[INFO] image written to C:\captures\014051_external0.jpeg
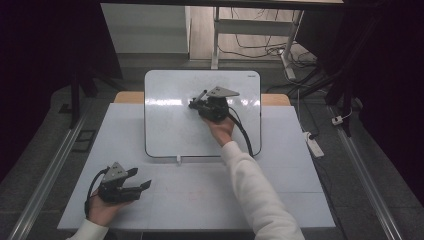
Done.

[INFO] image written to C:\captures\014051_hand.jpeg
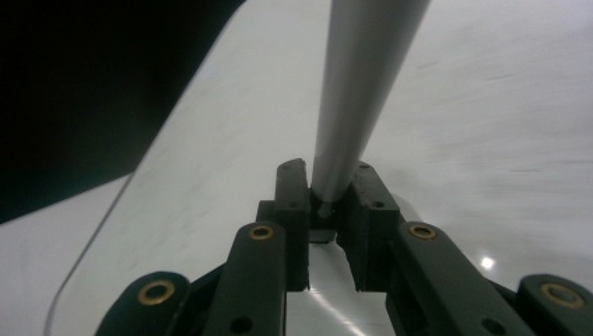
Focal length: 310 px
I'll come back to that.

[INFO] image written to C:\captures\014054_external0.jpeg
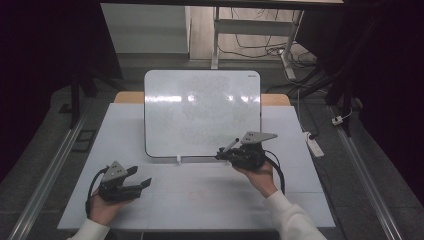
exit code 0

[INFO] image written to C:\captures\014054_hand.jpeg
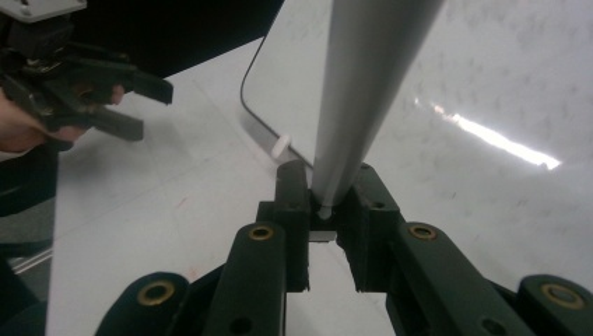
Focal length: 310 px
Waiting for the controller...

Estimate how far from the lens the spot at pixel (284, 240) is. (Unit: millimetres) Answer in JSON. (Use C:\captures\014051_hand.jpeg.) {"value_mm": 68}
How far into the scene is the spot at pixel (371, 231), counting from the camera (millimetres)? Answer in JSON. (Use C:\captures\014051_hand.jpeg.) {"value_mm": 73}
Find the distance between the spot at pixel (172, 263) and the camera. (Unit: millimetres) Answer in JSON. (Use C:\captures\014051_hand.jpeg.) {"value_mm": 166}
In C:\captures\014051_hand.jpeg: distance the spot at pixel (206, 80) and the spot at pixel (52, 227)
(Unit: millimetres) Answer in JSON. {"value_mm": 262}
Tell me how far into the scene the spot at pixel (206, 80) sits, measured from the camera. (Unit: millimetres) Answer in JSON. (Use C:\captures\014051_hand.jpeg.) {"value_mm": 222}
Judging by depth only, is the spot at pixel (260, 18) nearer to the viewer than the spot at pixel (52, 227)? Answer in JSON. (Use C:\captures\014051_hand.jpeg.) {"value": true}
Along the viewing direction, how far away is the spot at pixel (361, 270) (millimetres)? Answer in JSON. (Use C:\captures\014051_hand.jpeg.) {"value_mm": 76}
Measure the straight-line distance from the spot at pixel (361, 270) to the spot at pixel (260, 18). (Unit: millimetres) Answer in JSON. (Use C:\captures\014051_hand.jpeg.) {"value_mm": 193}
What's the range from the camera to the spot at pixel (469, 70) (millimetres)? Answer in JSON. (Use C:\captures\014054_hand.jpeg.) {"value_mm": 170}
